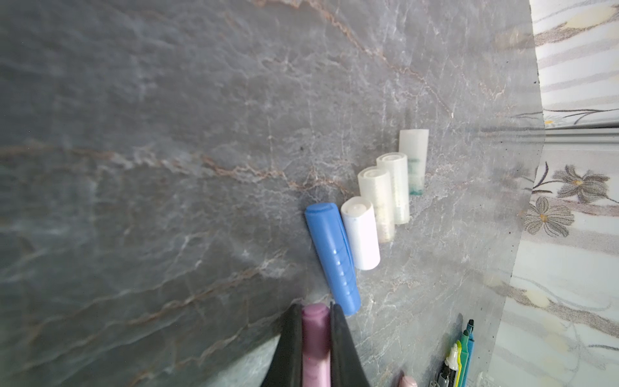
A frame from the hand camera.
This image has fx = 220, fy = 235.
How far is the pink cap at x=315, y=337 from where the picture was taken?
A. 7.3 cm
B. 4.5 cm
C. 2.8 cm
A
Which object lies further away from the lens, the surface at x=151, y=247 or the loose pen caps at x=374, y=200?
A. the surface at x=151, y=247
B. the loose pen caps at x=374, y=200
B
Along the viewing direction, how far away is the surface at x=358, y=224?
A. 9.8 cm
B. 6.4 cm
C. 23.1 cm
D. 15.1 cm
A
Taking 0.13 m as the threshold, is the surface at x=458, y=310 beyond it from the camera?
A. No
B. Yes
B
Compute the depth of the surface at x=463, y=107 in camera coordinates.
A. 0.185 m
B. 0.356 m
A
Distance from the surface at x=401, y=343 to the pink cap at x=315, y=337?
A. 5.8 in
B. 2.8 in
A
